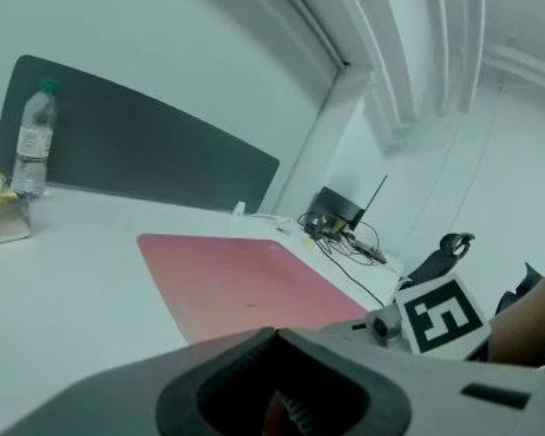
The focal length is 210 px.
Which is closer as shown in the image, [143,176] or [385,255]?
[143,176]

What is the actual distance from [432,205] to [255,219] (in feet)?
5.599

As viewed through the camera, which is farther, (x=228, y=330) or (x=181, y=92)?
(x=181, y=92)

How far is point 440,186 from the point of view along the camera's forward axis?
1.593 m

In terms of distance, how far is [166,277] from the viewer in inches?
11.44

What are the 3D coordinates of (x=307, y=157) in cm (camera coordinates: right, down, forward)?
(21.6, -37.6, 125.4)

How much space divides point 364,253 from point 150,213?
115.5cm

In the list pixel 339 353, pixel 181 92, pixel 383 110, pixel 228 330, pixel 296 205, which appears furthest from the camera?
pixel 383 110

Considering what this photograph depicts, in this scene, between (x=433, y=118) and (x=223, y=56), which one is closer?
(x=223, y=56)

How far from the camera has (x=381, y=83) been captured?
4.063 ft

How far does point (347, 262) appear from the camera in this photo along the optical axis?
85.8 cm

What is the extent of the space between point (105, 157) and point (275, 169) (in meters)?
0.565

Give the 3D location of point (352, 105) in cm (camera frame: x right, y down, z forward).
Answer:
(47.3, -67.8, 113.4)

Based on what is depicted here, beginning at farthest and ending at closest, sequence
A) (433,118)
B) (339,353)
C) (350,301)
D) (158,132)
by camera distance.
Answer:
(433,118) > (350,301) > (158,132) > (339,353)

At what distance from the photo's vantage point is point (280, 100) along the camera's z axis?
99.5 cm

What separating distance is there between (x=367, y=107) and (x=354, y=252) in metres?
0.955

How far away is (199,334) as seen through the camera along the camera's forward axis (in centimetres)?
22.3

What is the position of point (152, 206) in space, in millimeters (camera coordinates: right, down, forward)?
(-309, -31, 499)

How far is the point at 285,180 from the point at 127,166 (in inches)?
38.57

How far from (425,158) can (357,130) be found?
99.6 cm

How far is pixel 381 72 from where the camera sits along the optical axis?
1154 millimetres

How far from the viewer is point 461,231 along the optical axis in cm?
144.2

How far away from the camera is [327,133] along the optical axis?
1202mm
